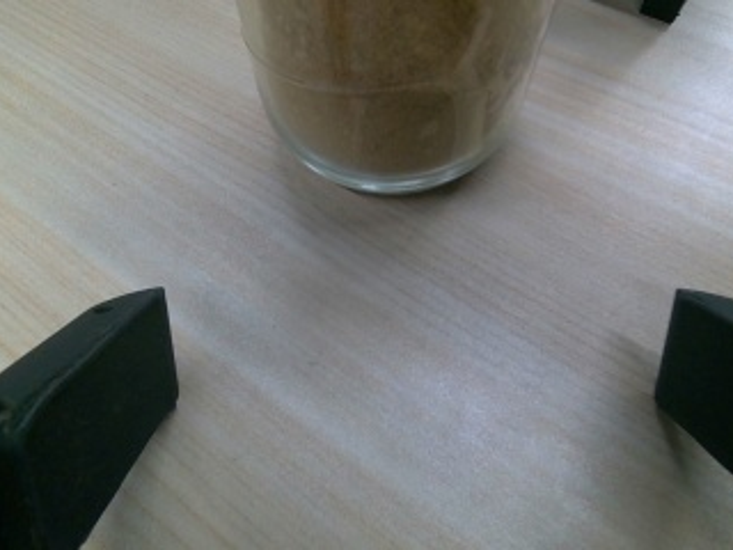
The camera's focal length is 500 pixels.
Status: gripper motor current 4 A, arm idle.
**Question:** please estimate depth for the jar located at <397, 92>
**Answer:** 108 mm

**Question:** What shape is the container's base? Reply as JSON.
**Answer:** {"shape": "round"}

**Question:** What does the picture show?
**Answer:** A clear container of brown contents stands on a light wood-grain surface, with two dark gripper fingers at the sides.

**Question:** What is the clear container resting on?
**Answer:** It is on a light wood-grain surface.

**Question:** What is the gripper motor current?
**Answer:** 4 A

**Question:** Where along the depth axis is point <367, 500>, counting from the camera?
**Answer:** 114 mm

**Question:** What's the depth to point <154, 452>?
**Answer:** 119 mm

